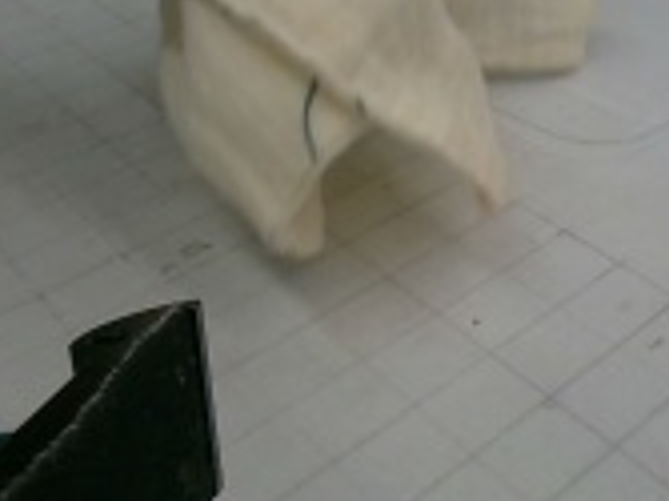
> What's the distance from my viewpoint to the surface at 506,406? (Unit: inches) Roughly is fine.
8 in
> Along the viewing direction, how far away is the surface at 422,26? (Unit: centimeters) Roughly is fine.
21 cm
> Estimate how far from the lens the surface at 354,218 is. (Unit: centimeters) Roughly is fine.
25 cm
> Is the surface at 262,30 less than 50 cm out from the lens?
Yes
